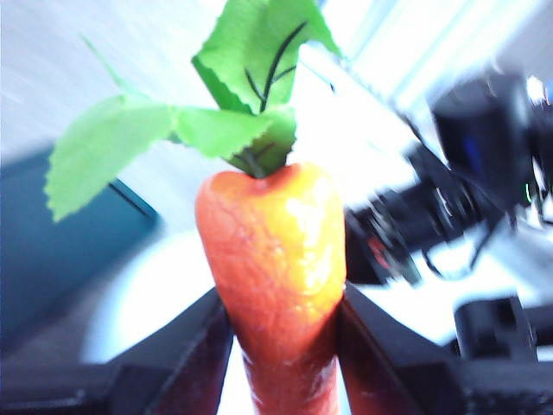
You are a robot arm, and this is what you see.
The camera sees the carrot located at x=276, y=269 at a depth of 9.2cm.
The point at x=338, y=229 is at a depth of 9.9cm.
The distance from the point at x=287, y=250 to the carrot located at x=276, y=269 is 0.6cm.
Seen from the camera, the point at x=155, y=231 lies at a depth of 44.5cm.
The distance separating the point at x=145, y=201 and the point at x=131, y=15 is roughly 46.2cm.
